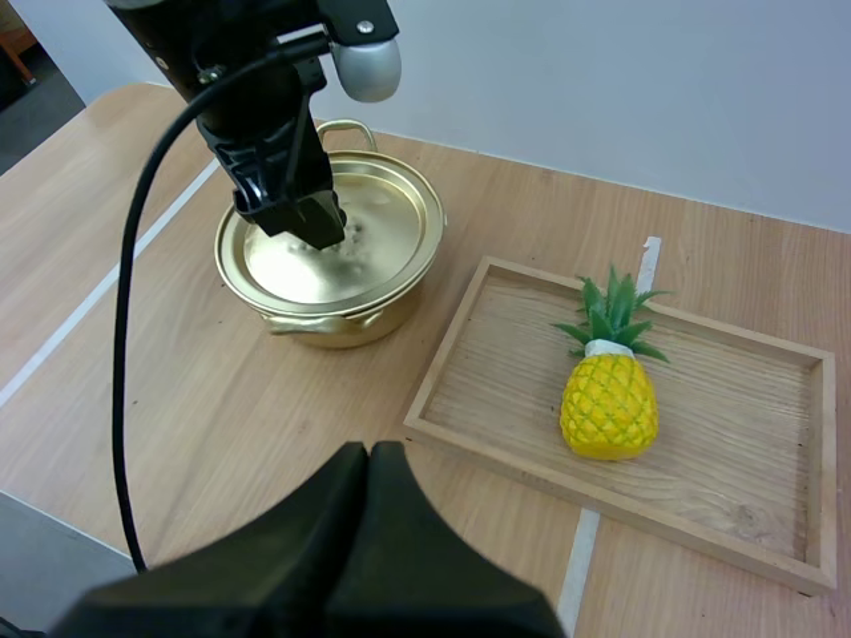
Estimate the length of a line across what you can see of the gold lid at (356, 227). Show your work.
Physical span ≈ 16.2 cm
Endpoints: (238, 294), (430, 187)
Apparent span = sqrt((430 - 238)^2 + (294 - 187)^2) = 220 px
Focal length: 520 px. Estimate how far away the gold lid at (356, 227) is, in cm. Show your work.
Distance from the camera = focal length * physical span / apparent span = 520 * 16.2 / 220 = 38.3 cm
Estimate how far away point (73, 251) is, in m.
0.483
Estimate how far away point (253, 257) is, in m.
0.375
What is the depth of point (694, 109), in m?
0.409
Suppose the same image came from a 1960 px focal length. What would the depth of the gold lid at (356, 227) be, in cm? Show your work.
Distance from the camera = focal length * physical span / apparent span = 1960 * 16.2 / 220 = 144.3 cm
